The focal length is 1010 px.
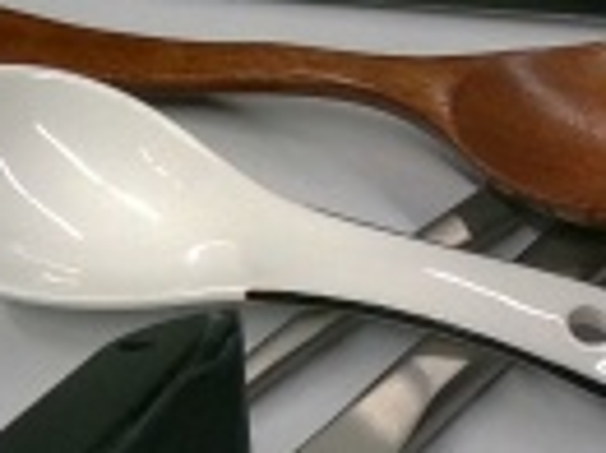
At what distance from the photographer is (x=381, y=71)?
0.563ft

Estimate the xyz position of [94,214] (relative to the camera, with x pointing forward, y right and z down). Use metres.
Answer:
(0.170, -0.031, -0.001)

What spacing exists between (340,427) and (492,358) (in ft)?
0.079

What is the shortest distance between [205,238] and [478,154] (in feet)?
0.143

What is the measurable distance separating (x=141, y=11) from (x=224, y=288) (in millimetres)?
93

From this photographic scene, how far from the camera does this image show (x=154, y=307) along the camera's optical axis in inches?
6.20

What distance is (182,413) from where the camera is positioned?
0.078 meters

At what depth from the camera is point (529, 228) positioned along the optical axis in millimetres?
157

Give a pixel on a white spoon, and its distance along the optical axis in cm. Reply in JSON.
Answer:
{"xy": [99, 205], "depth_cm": 17.1}

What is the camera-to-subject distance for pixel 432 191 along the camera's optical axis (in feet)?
0.568

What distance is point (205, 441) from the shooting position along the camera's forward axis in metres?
0.081

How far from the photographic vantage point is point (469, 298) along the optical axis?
0.463ft

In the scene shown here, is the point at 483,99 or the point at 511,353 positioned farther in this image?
the point at 483,99

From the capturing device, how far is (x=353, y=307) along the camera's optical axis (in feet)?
0.480

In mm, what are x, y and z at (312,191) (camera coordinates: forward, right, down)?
(179, 2, -6)

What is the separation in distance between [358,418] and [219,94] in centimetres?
8.3
